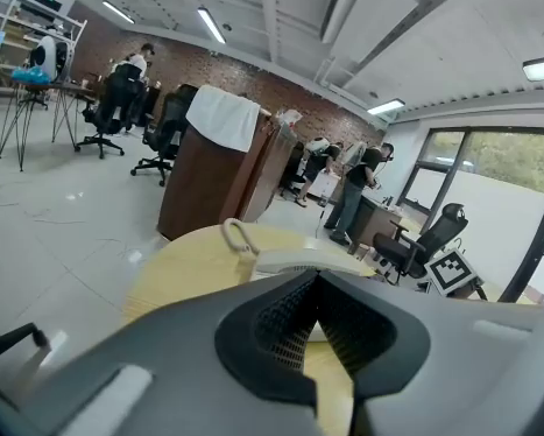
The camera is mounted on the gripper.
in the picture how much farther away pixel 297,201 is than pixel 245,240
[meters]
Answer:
Around 2.94 meters deeper.
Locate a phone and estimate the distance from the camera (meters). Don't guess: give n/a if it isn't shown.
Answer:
295,261, 0.31 meters
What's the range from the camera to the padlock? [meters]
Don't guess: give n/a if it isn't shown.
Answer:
n/a
